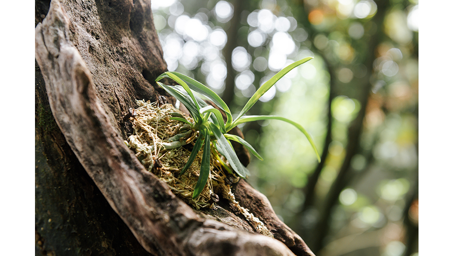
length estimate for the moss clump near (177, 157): 5.2 in
